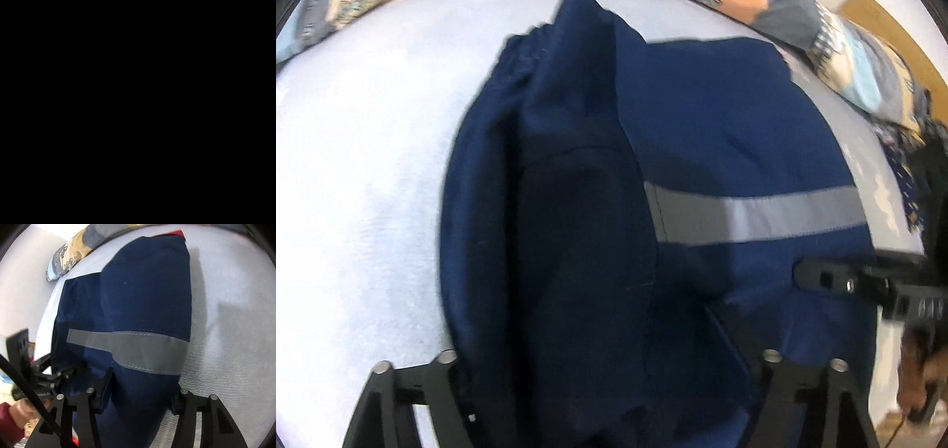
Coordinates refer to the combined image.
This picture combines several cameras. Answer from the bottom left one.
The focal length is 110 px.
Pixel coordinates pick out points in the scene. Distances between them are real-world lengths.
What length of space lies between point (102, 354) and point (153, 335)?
8.7cm

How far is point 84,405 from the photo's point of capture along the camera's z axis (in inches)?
2.24

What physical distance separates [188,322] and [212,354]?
1.96 inches

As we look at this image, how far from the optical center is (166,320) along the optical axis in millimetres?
81

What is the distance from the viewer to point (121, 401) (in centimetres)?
8.9

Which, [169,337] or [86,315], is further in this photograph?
[86,315]

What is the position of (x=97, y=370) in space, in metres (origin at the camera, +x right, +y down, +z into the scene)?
(-0.054, 0.041, 0.142)

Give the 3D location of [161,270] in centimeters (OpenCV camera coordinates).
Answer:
(2.7, -7.4, 8.9)

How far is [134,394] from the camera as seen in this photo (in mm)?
83

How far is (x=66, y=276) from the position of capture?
0.45 metres

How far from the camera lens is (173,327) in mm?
80

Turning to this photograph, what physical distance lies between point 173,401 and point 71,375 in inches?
5.26

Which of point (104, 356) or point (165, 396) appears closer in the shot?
point (165, 396)

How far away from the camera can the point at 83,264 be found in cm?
33.6

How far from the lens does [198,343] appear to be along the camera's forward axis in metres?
0.10

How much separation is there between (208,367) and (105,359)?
126mm

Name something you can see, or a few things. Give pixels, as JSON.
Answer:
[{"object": "red sleeve", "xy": [10, 418]}, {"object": "white wall", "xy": [20, 296]}]

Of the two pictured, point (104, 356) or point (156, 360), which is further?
point (104, 356)
